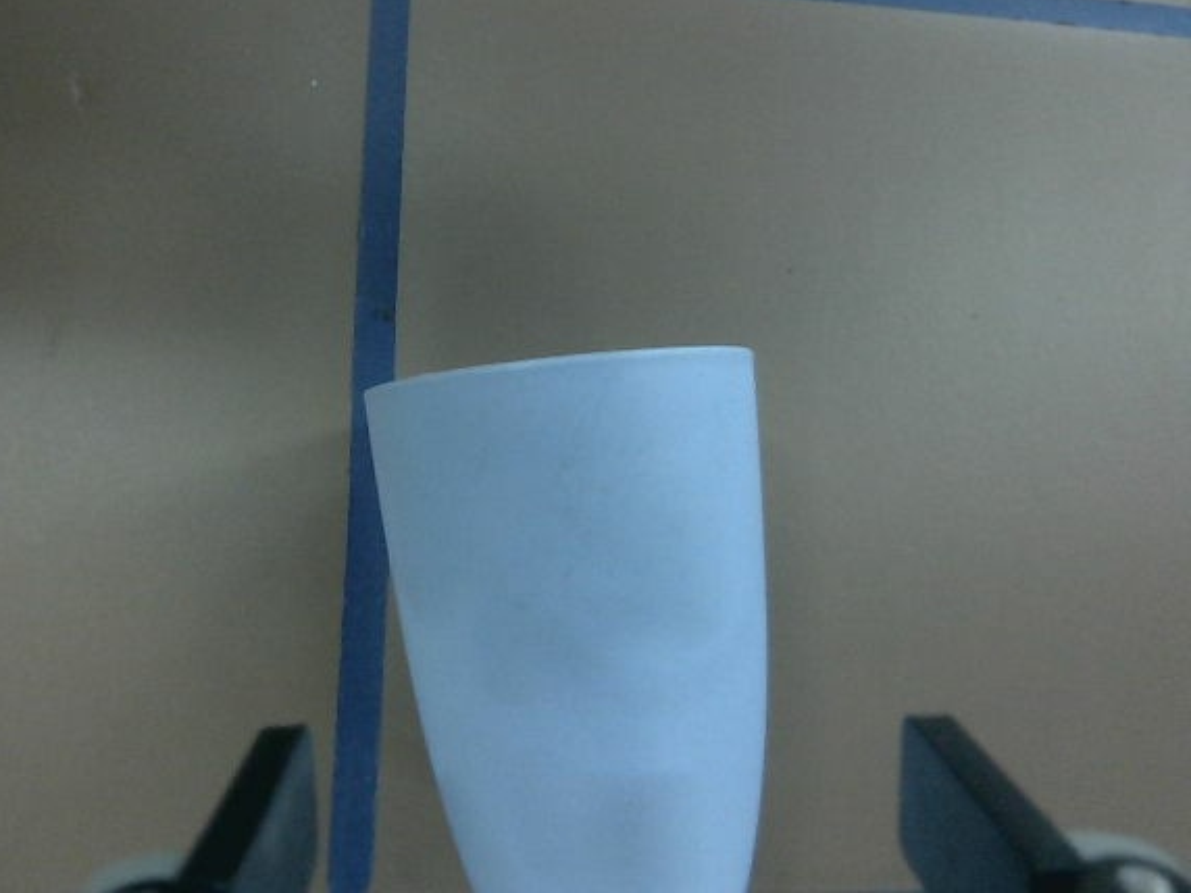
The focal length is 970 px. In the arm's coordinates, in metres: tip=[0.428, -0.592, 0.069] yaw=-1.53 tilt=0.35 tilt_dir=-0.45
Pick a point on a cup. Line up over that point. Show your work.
Cup: at (577, 623)
Going straight down, the gripper lands at: (588, 736)
Offset right in the picture ≈ -0.002 m
Offset up in the picture ≈ 0.020 m
Picture right, in the arm's axes = (cos(yaw), sin(yaw)) = (cos(-1.53), sin(-1.53)) = (0.041, -0.999)
Picture up, in the arm's axes = (-sin(yaw), cos(yaw)) = (0.999, 0.041)
Move = offset right × picture right + offset up × picture up = -0.002 × (0.041, -0.999) + 0.020 × (0.999, 0.041) = (0.020, 0.003) m
New position = tip + move = (0.428, -0.592) + (0.020, 0.003) = (0.448, -0.589) m
Distance to move = √(0.020² + 0.003²) = 0.02022 m
Lined up to begin with (within 0.02 m)? 0.02022 ≥ 0.02, so no
